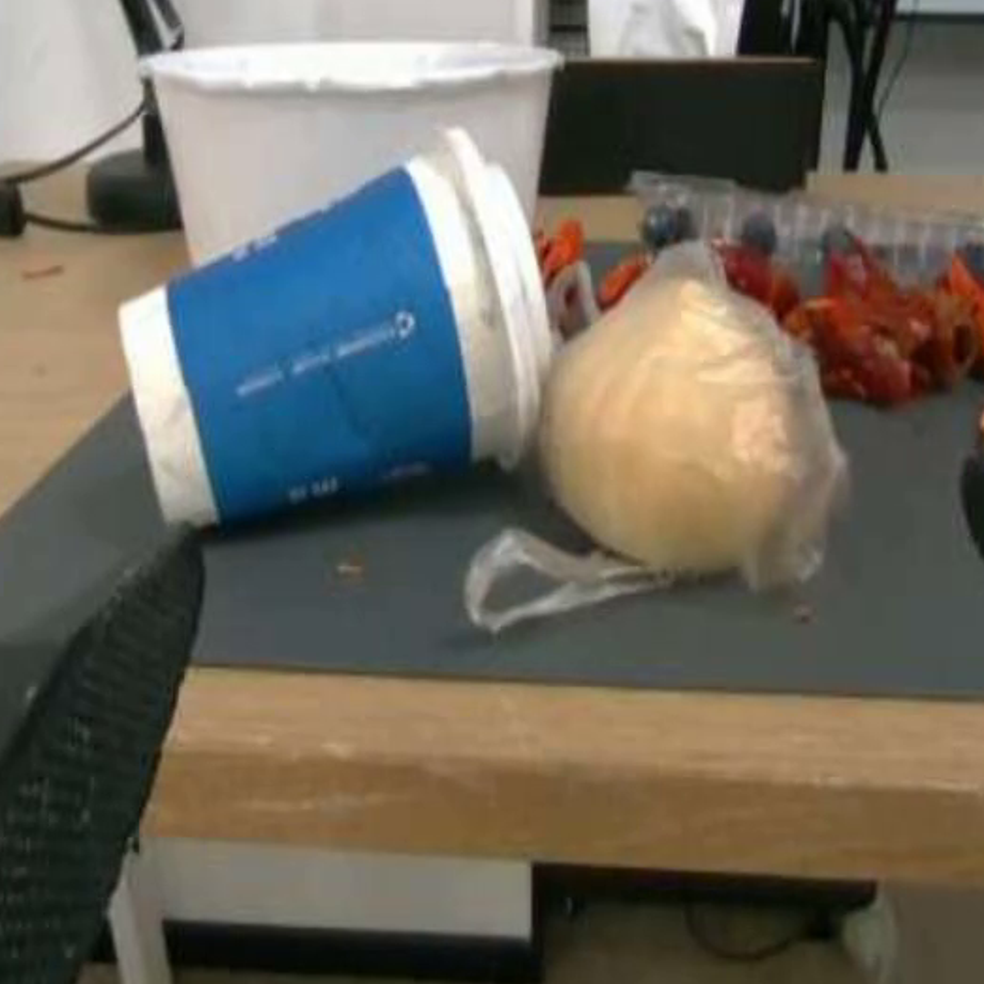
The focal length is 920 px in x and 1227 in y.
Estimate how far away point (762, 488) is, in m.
0.249
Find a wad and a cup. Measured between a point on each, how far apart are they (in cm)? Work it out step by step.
Wad: pixel (691, 431), depth: about 25.5 cm
Cup: pixel (341, 347), depth: about 27.5 cm
Offset across the image: about 10.2 cm
Depth offset = 27.5 - 25.5 = 2.0 cm
Distance = sqrt(offset across the image^2 + depth offset^2) = sqrt(10.2^2 + 2.0^2) = 10.4 cm
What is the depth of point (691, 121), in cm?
70.9
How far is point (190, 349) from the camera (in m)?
0.274
